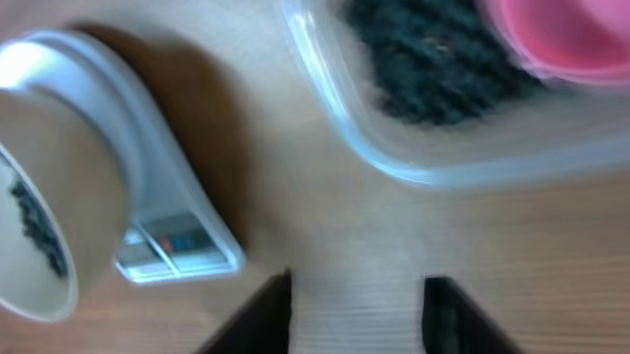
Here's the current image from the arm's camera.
- What's the remaining forward stroke to the bowl at (x=21, y=139)? Measure in cm.
= 14.0
- what's the forward distance to the scale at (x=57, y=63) from the fingertips along the tool axis
Measure in cm.
= 20.3
- how much sideways and how much vertical for the gripper to target the scale
Measure in cm.
= left 20.5; up 0.0
- Lateral shift needed to align the end effector with the bowl at (x=21, y=139)? Measure in cm.
= left 19.1
